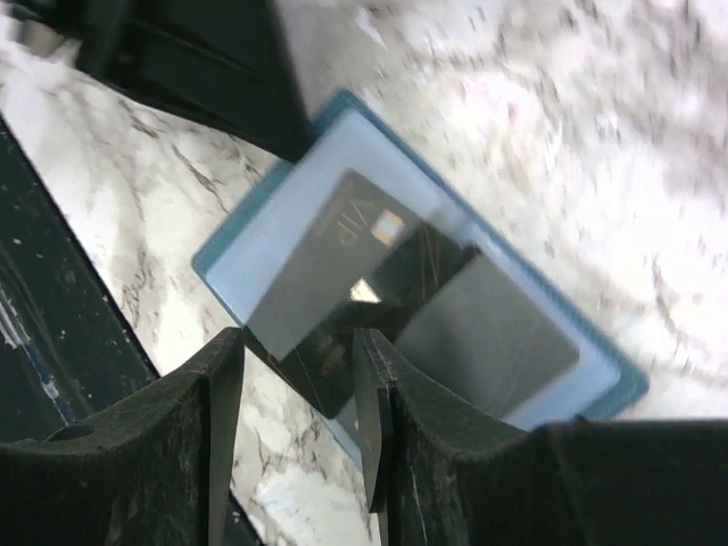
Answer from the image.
how far away is the surface at (122, 198) from the camera in this shot
(Unit: cm) Reply in plain English.
It's 23.7 cm away.
how far away is the surface at (371, 306) from the camera in this shot
(Unit: cm) Reply in plain English.
It's 19.4 cm away.
how far away is the surface at (540, 412) from the camera in this shot
(Unit: cm) Reply in plain English.
It's 17.9 cm away.
how far away is the surface at (322, 374) from the camera in this shot
(Unit: cm) Reply in plain English.
It's 19.9 cm away.
